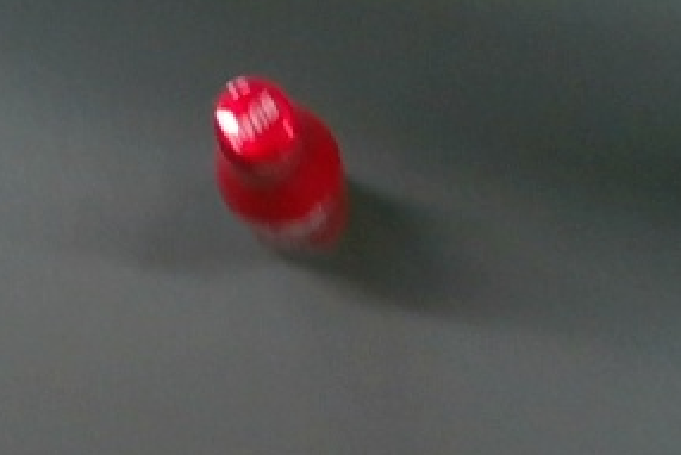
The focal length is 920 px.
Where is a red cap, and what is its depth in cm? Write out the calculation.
Location: (253, 113)
Edge pixels: (257, 79), (257, 165)
Size in the image = 165 - 79 = 86 px
True size ~ 2.8 cm
Depth = focal length * true size / size in the image = 920 * 2.8 / 86 = 30.0 cm
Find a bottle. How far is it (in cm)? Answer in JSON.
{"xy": [279, 172], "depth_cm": 31.9}
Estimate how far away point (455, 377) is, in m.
0.467
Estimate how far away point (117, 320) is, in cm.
48.9
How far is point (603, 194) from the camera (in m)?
0.462
